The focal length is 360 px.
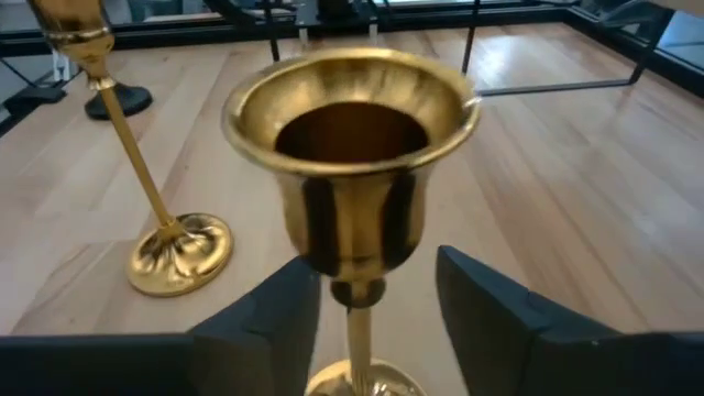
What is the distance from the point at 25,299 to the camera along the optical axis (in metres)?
0.215

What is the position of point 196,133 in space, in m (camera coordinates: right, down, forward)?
(-0.151, -0.066, 0.351)

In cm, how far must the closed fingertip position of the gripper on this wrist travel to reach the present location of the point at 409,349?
9.7

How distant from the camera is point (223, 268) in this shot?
0.743 feet

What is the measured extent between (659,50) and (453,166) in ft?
1.108

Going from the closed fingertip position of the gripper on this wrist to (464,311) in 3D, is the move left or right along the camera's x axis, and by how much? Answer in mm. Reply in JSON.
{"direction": "right", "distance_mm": 17}

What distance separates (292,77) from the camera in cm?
7.7

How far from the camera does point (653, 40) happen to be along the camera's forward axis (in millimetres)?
395

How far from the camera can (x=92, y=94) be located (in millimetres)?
430

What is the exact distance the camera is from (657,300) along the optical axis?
197 millimetres

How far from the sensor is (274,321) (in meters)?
0.061

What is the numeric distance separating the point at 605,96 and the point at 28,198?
55.2 centimetres

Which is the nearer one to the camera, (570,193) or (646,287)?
(646,287)

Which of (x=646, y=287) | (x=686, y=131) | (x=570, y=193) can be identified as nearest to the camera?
(x=646, y=287)

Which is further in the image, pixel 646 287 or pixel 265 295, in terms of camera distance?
pixel 646 287

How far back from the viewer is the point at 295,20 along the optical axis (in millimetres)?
552

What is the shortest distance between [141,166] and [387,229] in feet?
0.560

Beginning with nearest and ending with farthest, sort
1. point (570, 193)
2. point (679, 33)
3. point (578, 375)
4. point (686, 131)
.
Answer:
point (578, 375), point (570, 193), point (686, 131), point (679, 33)

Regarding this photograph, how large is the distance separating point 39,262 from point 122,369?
0.901ft

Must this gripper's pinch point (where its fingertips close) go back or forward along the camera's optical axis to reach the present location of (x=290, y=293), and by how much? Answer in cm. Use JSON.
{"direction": "back", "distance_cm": 3.7}

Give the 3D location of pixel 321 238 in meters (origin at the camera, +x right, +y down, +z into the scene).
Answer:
(-0.005, 0.007, 0.068)

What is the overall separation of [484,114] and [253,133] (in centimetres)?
33.7

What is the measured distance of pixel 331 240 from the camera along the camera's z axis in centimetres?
6.7

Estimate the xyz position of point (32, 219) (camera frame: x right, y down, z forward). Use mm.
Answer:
(-240, 15, 268)

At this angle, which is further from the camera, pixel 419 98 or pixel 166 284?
pixel 166 284

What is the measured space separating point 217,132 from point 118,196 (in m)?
0.108

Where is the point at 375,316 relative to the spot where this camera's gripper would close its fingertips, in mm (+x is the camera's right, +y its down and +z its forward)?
(4, 46, 89)
